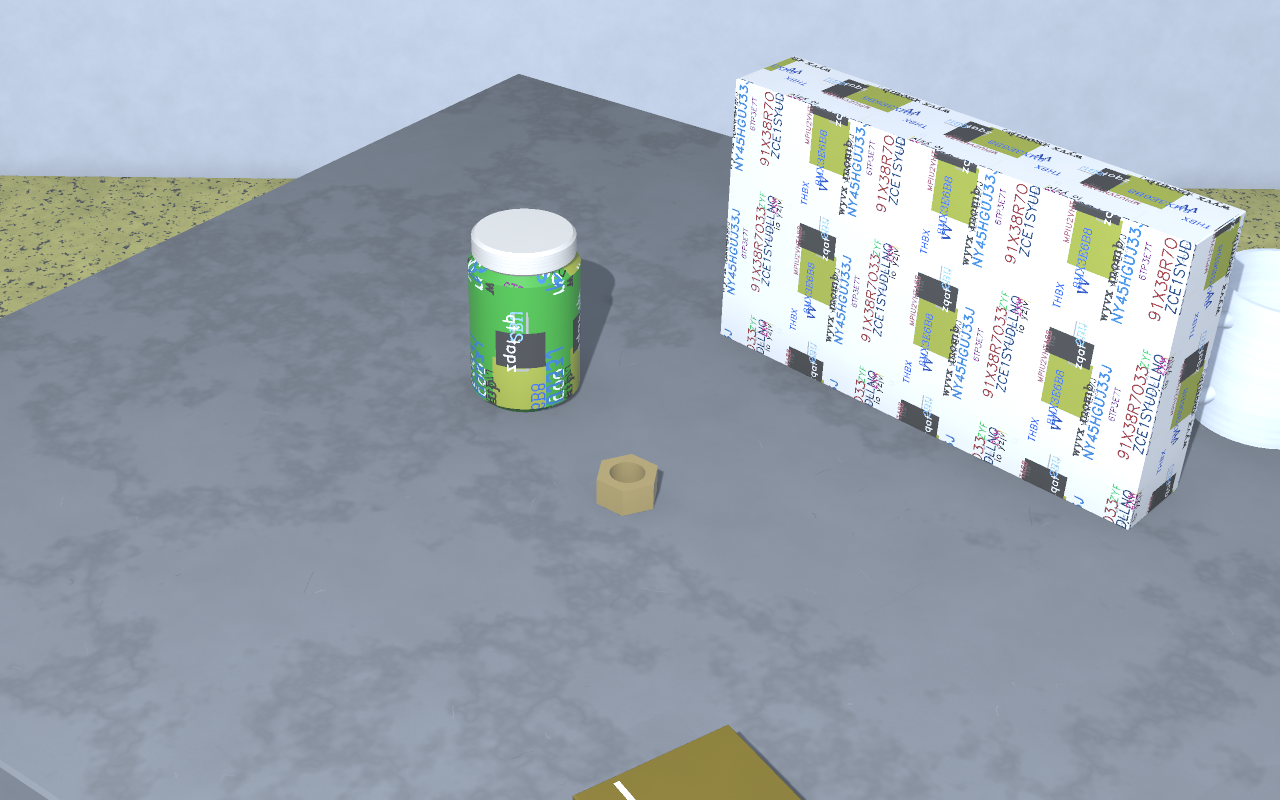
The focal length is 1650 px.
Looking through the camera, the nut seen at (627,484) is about 911mm away.
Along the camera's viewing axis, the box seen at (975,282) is 923mm out.
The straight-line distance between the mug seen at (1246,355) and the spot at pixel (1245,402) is 31mm.
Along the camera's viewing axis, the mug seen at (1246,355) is 967mm out.
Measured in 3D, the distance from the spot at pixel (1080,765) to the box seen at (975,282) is 285mm.
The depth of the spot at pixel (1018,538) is 907mm.
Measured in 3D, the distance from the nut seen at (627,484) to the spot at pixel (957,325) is 212mm.
